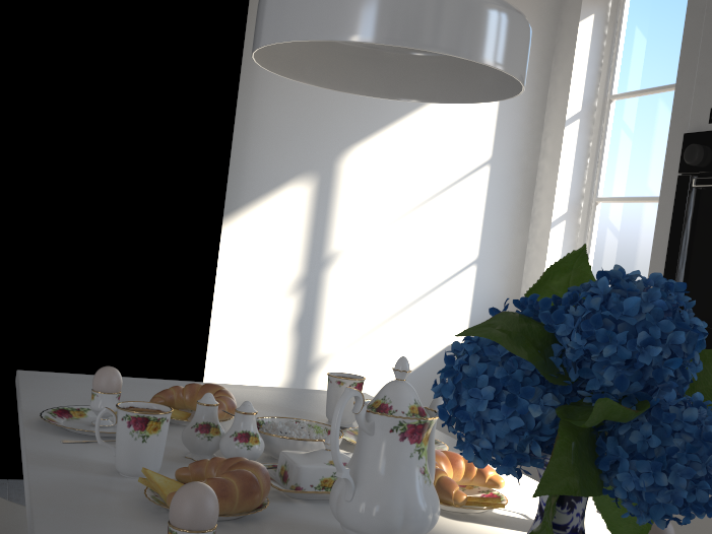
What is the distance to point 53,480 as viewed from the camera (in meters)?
1.15

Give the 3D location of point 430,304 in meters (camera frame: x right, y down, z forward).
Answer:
(0.34, 0.17, 4.12)

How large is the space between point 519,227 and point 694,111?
5.52 ft

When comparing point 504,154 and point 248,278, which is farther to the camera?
point 504,154

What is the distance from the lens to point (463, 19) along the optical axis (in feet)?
3.52

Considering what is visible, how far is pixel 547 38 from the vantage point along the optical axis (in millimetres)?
4254

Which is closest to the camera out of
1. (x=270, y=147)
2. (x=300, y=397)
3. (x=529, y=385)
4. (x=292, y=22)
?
(x=529, y=385)

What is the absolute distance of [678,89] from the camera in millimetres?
2688

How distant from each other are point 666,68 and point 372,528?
10.8 feet

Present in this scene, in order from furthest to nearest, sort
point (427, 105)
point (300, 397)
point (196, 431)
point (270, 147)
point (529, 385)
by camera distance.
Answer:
point (427, 105) > point (270, 147) > point (300, 397) > point (196, 431) > point (529, 385)

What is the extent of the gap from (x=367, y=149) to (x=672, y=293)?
332 centimetres

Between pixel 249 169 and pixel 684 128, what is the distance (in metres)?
1.80

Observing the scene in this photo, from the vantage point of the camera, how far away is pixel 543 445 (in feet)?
2.32

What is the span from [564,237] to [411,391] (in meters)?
3.25

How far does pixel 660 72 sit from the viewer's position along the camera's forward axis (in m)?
3.84

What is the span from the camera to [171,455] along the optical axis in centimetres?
136

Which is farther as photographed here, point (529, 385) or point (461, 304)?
point (461, 304)

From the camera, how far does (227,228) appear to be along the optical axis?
3751 millimetres

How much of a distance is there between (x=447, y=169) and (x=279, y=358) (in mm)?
1147

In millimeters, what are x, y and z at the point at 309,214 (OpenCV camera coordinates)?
(-201, -224, 3879)

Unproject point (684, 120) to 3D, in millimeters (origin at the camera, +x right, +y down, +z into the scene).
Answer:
(957, -427, 2652)

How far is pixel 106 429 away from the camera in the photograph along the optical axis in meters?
1.46

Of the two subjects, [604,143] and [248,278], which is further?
[604,143]
